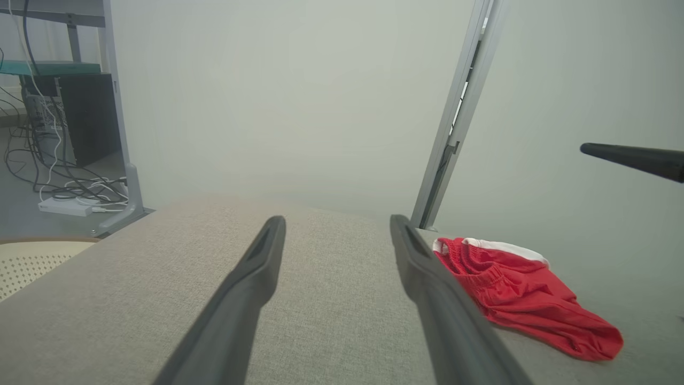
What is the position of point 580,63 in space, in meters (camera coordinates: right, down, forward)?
(0.538, -0.319, 0.562)

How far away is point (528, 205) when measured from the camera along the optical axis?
0.697 m

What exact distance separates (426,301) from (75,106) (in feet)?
6.269

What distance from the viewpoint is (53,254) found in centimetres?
63.5

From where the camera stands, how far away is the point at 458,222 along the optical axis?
0.752 m

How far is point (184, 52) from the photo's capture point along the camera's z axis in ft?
2.200

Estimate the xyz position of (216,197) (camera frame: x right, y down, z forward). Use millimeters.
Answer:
(-228, -14, 477)

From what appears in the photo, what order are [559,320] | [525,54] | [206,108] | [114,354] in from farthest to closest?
[206,108] → [525,54] → [559,320] → [114,354]

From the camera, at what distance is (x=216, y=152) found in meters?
0.773

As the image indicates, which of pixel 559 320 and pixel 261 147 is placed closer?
pixel 559 320

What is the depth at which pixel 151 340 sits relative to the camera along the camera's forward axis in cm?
21.5

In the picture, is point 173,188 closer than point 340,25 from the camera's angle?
No

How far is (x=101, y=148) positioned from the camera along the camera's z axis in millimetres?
1479

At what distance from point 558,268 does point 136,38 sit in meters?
1.090

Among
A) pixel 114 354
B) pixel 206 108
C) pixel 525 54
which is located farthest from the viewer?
pixel 206 108

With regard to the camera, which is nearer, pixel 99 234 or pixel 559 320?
pixel 559 320

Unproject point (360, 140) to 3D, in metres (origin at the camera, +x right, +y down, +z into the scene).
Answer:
(0.050, -0.170, 0.699)

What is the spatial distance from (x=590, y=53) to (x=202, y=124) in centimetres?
97.9

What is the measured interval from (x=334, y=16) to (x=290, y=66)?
0.502 ft

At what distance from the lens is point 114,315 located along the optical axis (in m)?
0.230

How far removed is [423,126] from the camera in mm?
664

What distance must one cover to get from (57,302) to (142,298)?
77 millimetres

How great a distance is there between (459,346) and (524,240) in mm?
840
